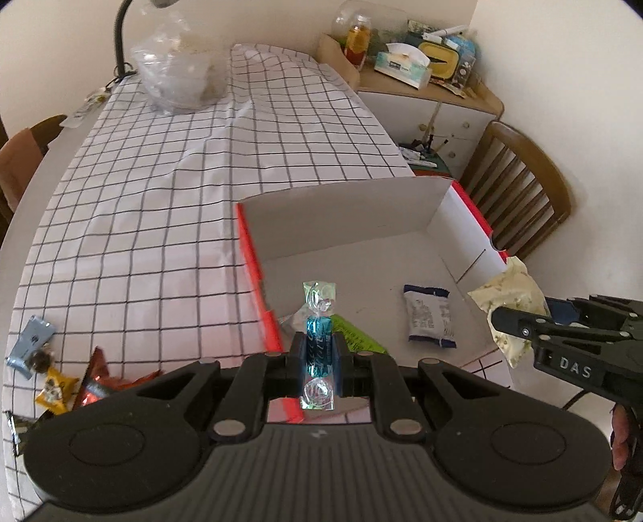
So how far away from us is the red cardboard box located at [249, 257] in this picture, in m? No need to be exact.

Approximately 0.25 m

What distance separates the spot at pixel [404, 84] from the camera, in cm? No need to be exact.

Approximately 78 cm

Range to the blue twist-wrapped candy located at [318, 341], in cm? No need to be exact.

Approximately 14 cm

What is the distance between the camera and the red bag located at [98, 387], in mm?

Approximately 210 mm

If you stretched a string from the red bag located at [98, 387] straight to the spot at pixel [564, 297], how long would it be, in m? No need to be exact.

Approximately 1.13 m

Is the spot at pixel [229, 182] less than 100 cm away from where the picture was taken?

Yep

